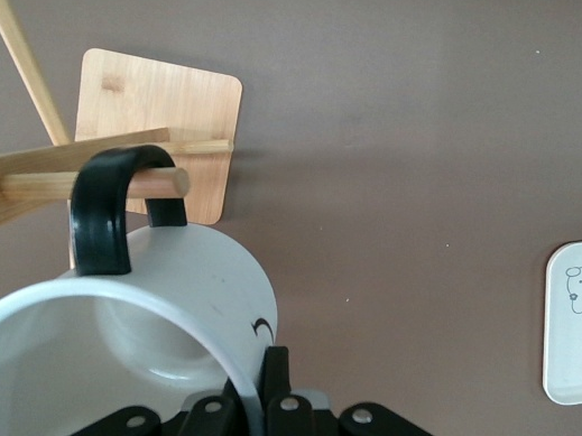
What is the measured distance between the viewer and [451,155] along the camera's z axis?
0.480 metres

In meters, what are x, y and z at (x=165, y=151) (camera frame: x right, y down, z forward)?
(-0.045, -0.024, 0.154)

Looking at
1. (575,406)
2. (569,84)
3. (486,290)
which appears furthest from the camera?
(575,406)

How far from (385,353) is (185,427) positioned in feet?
1.519

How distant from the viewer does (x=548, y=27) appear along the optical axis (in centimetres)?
45.4

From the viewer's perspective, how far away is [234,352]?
0.122 metres

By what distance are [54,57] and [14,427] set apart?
0.393 m

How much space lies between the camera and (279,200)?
0.480m

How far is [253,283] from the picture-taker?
0.162 m

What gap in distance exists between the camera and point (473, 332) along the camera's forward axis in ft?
1.757

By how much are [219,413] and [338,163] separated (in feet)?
1.254

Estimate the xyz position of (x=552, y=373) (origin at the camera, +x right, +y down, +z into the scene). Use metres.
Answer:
(0.332, 0.198, 0.553)

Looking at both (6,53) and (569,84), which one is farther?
(569,84)

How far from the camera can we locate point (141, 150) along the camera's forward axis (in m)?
0.139

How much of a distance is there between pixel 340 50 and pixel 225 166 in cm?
16.9

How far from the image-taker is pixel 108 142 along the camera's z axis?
26.8 centimetres

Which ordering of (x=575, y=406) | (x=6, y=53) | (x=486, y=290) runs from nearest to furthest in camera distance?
(x=6, y=53)
(x=486, y=290)
(x=575, y=406)

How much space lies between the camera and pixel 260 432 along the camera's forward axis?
0.126 metres

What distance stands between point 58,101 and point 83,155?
0.262 m

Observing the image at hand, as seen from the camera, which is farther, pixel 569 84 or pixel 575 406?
pixel 575 406

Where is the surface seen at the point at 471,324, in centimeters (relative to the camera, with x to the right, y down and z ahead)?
(22.1, 13.0, 53.3)

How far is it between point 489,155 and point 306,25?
0.807ft

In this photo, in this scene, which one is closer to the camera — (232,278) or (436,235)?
(232,278)
